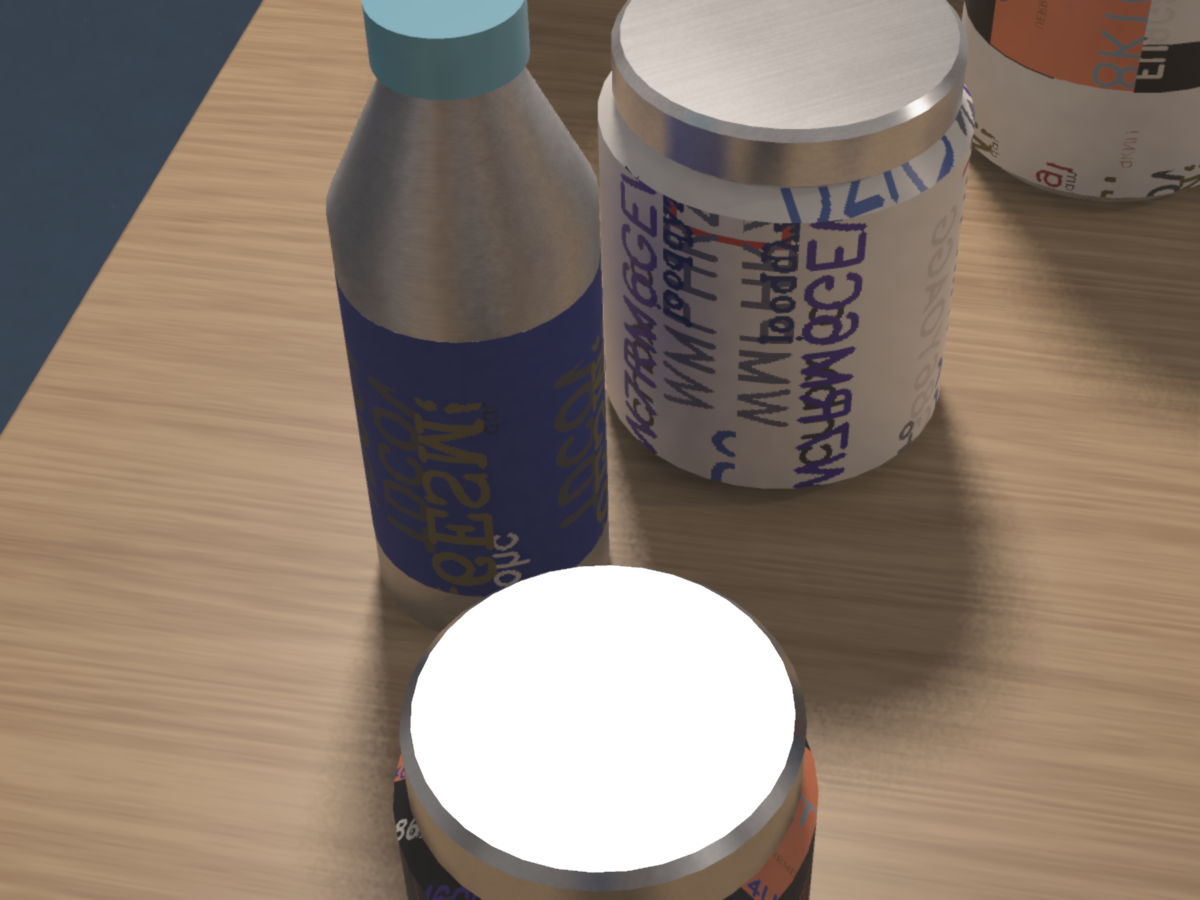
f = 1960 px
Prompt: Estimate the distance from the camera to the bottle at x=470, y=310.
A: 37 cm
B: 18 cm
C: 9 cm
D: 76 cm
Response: A

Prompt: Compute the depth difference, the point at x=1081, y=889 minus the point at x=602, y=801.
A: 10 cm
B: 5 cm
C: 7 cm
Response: A

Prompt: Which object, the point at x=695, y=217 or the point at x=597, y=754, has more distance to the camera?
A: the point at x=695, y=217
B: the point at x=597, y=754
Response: A

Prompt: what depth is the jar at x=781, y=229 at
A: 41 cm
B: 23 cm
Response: A

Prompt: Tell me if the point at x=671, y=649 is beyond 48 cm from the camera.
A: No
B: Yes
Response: A

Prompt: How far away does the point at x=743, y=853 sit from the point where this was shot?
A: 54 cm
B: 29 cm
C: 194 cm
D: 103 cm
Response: B

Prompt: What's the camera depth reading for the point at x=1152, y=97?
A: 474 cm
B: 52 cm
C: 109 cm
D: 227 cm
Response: B

